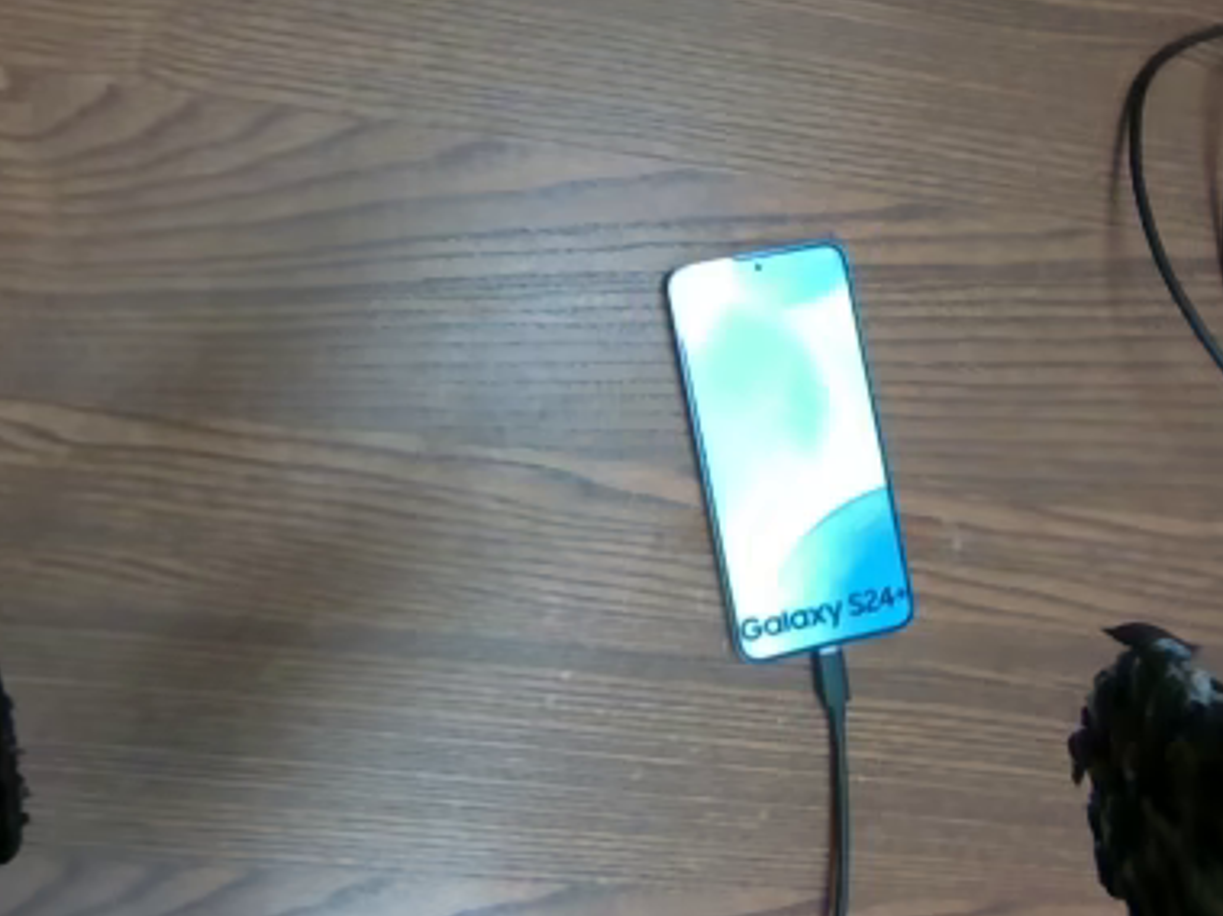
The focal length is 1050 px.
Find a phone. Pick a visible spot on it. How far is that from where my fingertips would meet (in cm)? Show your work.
Where the fingertips would meet: at (511, 715), depth ~ 9.5 cm
Phone: at (772, 362), depth ~ 41.4 cm
Forward = object depth - fingertip depth = 41.4 - 9.5 = 31.9 cm
Right of the fingertips ~ 10.0 cm
Down from the fingertips ~ -2.6 cm
Total distance = sqrt(forward**2 + right**2 + down**2) = sqrt(31.9**2 + 10.0**2 + (-2.6)**2) = 33.5 cm
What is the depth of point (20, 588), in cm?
37.7
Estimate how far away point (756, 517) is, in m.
0.411
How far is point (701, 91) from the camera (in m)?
0.425
